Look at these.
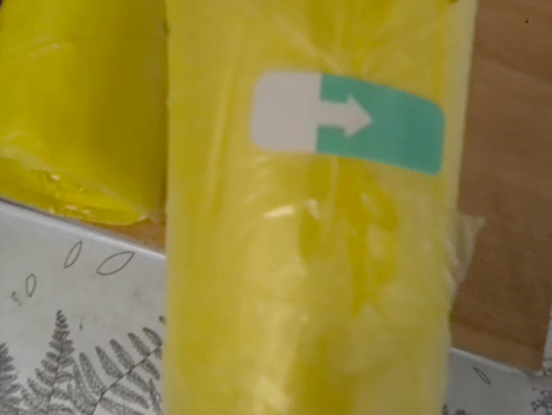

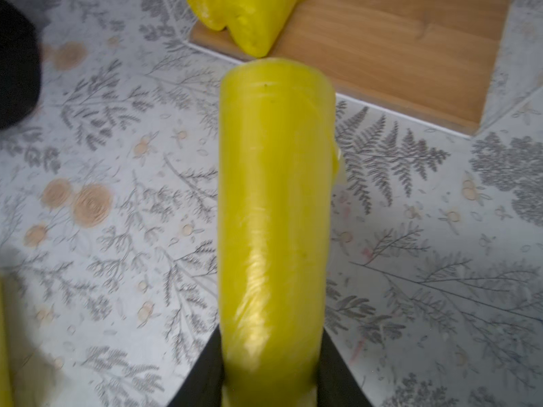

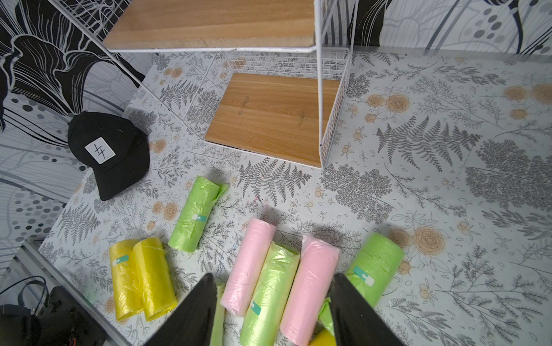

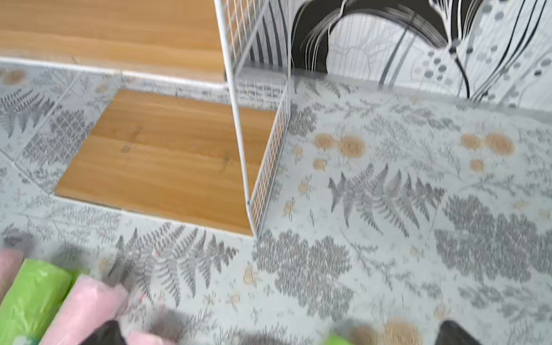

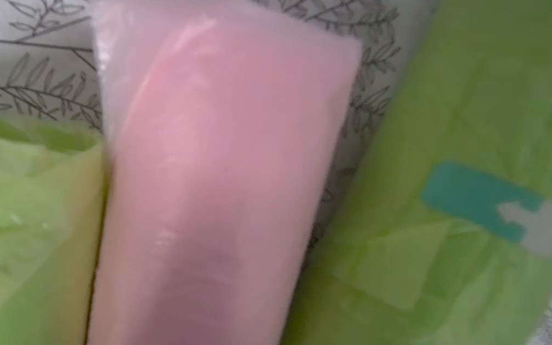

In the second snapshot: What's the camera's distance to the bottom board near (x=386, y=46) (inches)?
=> Approximately 8.6 inches.
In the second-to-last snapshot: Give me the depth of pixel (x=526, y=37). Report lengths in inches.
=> I'd estimate 17.2 inches.
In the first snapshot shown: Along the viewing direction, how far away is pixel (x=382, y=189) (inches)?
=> The depth is 2.6 inches.
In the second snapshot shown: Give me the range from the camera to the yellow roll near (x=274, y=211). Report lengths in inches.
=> About 2.7 inches from the camera.
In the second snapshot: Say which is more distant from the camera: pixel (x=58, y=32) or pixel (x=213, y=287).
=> The farther one is pixel (x=58, y=32).
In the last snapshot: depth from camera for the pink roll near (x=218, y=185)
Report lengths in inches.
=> It's 2.9 inches away.
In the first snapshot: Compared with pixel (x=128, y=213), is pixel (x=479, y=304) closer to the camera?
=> No
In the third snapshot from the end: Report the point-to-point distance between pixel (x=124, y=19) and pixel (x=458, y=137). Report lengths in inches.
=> Looks like 21.3 inches.
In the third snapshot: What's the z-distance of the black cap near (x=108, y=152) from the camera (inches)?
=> The depth is 19.1 inches.
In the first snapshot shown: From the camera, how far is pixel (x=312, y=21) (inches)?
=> Roughly 2.7 inches.
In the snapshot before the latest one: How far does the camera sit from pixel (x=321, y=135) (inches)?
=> I'd say 19.3 inches.
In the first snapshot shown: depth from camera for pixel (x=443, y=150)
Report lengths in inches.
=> I'd say 2.9 inches.
